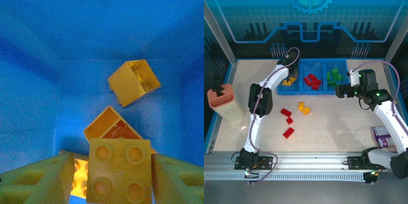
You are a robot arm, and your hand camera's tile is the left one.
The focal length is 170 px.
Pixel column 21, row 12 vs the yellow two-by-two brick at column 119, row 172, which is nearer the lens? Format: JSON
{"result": "yellow two-by-two brick at column 119, row 172"}

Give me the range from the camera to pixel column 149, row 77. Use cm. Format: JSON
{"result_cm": 15.3}

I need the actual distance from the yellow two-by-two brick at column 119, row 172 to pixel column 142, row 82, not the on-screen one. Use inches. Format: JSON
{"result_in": 3.5}

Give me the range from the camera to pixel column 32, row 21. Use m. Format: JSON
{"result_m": 0.111}

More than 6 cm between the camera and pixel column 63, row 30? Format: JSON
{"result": true}

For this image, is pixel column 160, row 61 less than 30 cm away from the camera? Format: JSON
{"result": true}

